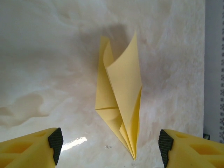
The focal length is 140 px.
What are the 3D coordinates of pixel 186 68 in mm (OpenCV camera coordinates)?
(220, -47, 393)

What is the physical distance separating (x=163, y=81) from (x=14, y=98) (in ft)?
0.908

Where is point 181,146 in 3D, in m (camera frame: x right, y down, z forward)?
(0.035, 0.030, 0.067)

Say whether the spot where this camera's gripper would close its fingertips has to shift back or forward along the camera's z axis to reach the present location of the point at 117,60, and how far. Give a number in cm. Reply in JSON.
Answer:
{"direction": "forward", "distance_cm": 5.3}

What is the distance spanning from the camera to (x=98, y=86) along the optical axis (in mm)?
188

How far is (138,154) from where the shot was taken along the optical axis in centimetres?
25.6

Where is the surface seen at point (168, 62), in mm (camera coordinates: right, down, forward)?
(136, -52, 319)

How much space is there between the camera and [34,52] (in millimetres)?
135

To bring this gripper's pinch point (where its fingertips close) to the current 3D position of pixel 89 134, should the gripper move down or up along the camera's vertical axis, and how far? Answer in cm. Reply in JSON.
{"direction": "down", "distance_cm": 3.0}

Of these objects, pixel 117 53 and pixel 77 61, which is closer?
pixel 77 61

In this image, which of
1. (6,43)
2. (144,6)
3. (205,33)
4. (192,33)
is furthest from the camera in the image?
(205,33)

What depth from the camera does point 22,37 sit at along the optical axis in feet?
0.419

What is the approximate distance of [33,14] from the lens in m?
0.133

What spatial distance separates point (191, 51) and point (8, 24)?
0.454 metres

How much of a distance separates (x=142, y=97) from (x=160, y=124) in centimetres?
9.8

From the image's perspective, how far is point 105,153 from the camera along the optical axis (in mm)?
202

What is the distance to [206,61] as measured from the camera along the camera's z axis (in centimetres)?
56.9

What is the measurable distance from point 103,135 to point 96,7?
17.6 cm

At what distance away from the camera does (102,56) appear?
0.628ft

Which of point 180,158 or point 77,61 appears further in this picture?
point 77,61

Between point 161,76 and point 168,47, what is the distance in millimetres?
74

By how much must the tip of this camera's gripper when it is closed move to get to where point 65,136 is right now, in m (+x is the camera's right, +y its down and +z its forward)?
(-0.052, 0.026, 0.066)

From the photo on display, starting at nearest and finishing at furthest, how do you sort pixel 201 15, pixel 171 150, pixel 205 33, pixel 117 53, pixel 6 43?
pixel 171 150 < pixel 6 43 < pixel 117 53 < pixel 201 15 < pixel 205 33

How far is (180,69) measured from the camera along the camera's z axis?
369 mm

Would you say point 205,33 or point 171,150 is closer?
point 171,150

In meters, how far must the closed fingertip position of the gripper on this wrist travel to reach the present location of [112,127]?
0.117

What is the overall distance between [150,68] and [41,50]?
19.7 cm
